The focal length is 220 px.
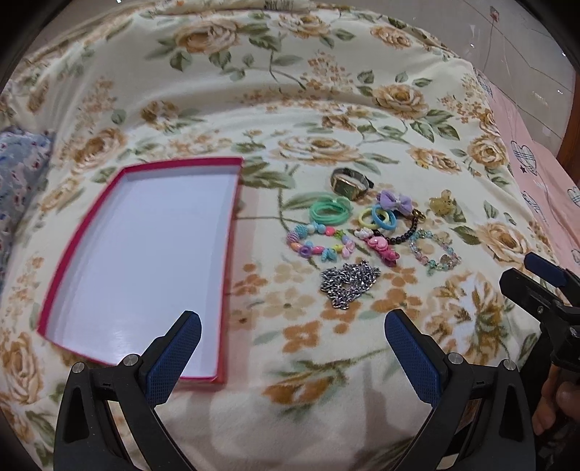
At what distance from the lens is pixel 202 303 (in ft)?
0.601

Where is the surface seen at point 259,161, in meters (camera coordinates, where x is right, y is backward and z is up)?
(-0.056, -0.344, 0.143)

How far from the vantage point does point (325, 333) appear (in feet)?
0.538

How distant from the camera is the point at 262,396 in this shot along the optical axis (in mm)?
122

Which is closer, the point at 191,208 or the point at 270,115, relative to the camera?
the point at 191,208

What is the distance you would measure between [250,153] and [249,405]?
362 millimetres

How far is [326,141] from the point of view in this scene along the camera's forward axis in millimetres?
394

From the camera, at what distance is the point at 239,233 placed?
241 mm

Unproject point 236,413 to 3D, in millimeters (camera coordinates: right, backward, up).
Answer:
(-38, -113, -108)

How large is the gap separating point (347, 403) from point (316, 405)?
22mm

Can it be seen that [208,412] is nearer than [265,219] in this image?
Yes

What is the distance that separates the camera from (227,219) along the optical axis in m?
0.254

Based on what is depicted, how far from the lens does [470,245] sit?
234mm

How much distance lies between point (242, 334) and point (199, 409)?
7.1cm

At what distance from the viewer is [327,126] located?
45.2 centimetres

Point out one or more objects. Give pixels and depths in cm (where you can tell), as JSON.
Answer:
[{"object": "watch", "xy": [349, 184], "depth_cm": 28.3}, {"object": "silver chain", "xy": [347, 284]}, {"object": "colourful bead bracelet", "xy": [319, 244]}, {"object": "pink sheet", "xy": [544, 170]}, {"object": "purple bow", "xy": [394, 201], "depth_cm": 26.0}, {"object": "pale bead bracelet", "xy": [433, 249]}]

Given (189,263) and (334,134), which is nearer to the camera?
(189,263)
